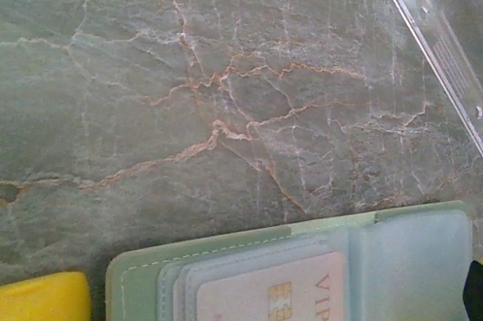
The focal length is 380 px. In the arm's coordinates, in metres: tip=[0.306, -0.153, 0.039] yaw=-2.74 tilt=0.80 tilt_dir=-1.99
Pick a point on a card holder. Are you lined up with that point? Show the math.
Card holder: at (140, 283)
Where the gripper would land if lowered vertically: (233, 262)
Offset right in the picture: about -0.026 m
Offset up in the picture: about -0.001 m
Picture right, in the arm's axes = (cos(yaw), sin(yaw)) = (cos(-2.74), sin(-2.74)) = (-0.920, -0.391)
Picture up, in the arm's axes = (-sin(yaw), cos(yaw)) = (0.391, -0.920)
Move = offset right * picture right + offset up * picture up = -0.026 * (-0.920, -0.391) + (-0.001) * (0.391, -0.920) = (0.024, 0.011) m
Target = tip + move = (0.306, -0.153) + (0.024, 0.011) = (0.330, -0.142) m
Distance to move = sqrt(0.024^2 + 0.011^2) = 0.026 m
Lined up (within 0.02 m)? 0.026 >= 0.02, so no
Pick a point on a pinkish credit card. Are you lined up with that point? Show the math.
Pinkish credit card: at (276, 312)
Where the gripper would land if lowered vertically: (233, 262)
Offset right in the picture: about 0.014 m
Offset up in the picture: about -0.017 m
Picture right, in the arm's axes = (cos(yaw), sin(yaw)) = (cos(-2.74), sin(-2.74)) = (-0.920, -0.391)
Picture up, in the arm's axes = (-sin(yaw), cos(yaw)) = (0.391, -0.920)
Move = offset right * picture right + offset up * picture up = 0.014 * (-0.920, -0.391) + (-0.017) * (0.391, -0.920) = (-0.020, 0.010) m
Target = tip + move = (0.306, -0.153) + (-0.020, 0.010) = (0.286, -0.143) m
Distance to move = sqrt((-0.020)^2 + 0.010^2) = 0.022 m
Lined up (within 0.02 m)? 0.022 >= 0.02, so no
